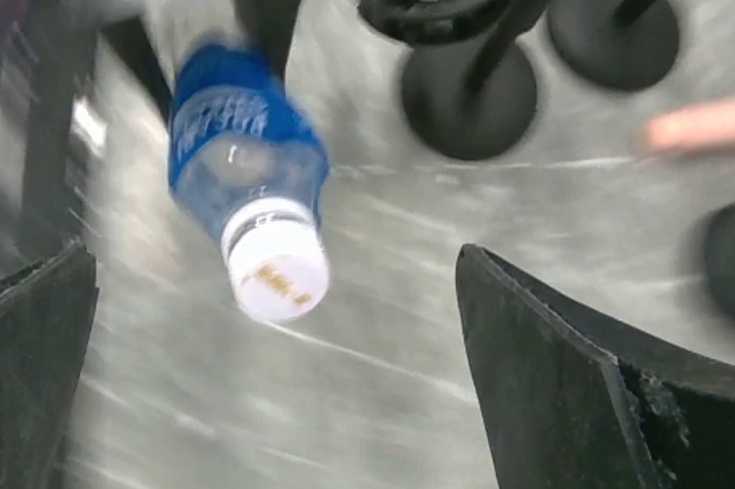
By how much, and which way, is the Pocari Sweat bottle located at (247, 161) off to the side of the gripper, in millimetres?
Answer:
Best guess: 11 millimetres left.
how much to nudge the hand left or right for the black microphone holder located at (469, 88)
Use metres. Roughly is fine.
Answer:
0.13 metres right or so.
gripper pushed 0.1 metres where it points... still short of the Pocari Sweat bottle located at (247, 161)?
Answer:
no
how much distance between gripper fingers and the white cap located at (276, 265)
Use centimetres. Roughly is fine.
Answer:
4 centimetres from the fingertips.
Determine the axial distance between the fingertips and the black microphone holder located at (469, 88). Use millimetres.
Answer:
About 267 millimetres along the axis.
